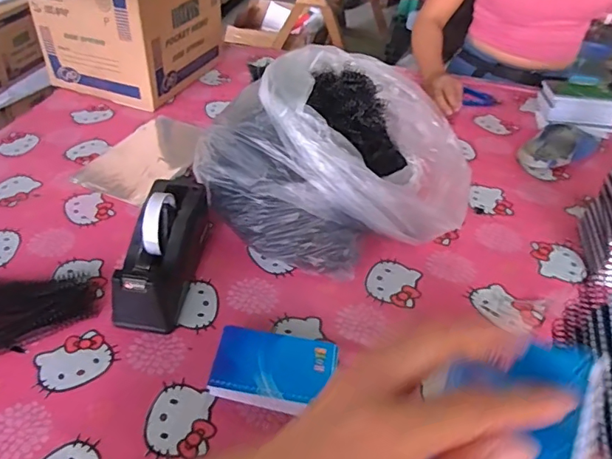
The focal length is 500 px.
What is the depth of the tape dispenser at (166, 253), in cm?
65.2
